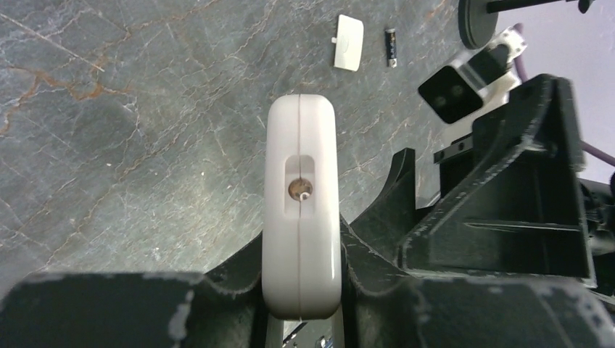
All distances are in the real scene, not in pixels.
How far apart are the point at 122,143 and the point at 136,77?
0.044 m

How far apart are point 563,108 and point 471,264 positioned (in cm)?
9.0

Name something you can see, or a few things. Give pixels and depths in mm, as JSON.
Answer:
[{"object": "small white cover", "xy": [349, 52], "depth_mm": 315}, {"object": "dark battery", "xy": [391, 47], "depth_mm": 356}, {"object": "remote", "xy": [301, 217], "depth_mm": 73}]

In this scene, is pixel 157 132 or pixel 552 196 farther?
pixel 157 132

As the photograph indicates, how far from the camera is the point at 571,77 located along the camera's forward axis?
559 mm

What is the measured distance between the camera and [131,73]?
0.195 meters

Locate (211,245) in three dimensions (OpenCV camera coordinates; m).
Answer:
(-0.084, 0.059, 0.260)

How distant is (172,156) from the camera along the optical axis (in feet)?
0.731

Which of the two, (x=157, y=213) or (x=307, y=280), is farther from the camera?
(x=157, y=213)

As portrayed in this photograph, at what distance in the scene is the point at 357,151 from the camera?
0.363 meters

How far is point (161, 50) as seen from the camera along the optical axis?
0.667 feet

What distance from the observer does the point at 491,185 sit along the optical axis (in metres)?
0.144

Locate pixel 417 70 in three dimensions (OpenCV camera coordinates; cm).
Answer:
(13.9, -13.7, 41.2)

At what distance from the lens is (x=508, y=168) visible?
0.486 feet

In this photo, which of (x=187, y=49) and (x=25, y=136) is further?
(x=187, y=49)

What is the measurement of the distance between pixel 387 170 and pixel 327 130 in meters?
0.351

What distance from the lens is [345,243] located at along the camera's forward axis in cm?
9.8
